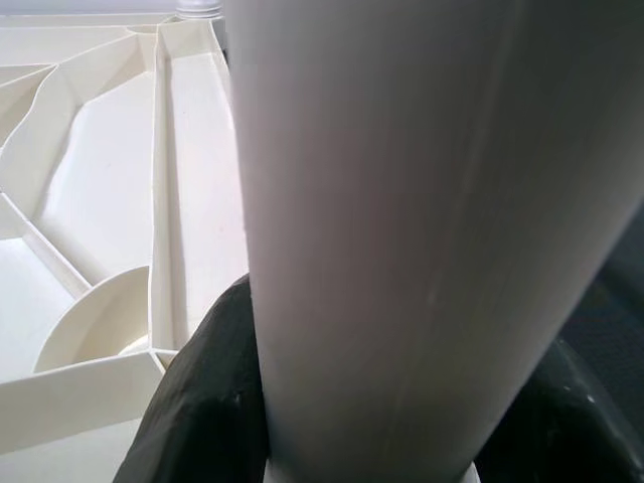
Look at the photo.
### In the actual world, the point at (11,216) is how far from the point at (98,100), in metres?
Around 0.155 metres.

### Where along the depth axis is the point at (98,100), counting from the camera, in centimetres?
29.6 centimetres, roughly.

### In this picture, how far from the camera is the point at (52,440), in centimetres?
Maybe 10.4 centimetres.

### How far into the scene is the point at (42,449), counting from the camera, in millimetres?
Maybe 103 millimetres.

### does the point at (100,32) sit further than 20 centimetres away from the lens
Yes.

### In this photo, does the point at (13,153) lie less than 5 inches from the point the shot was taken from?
No.

